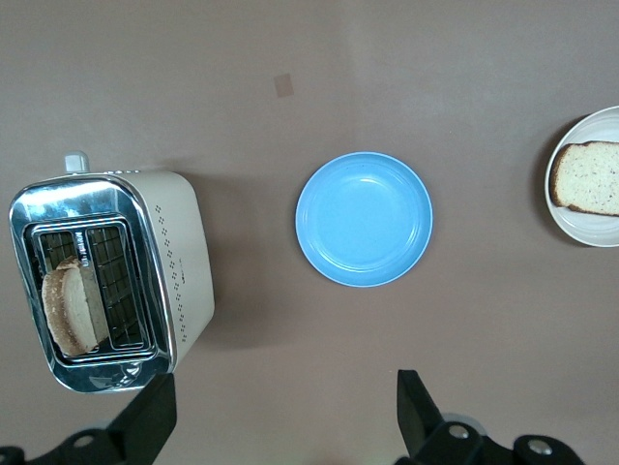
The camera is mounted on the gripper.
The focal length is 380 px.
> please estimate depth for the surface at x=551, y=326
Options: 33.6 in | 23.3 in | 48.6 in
23.3 in
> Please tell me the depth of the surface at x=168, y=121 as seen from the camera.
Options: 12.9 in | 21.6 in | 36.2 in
21.6 in
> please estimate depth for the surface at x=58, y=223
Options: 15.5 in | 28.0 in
15.5 in
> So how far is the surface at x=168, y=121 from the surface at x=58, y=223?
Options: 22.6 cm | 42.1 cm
22.6 cm
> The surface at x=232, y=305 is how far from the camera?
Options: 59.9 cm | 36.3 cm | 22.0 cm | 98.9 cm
59.9 cm
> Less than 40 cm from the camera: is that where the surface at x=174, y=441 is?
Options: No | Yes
No
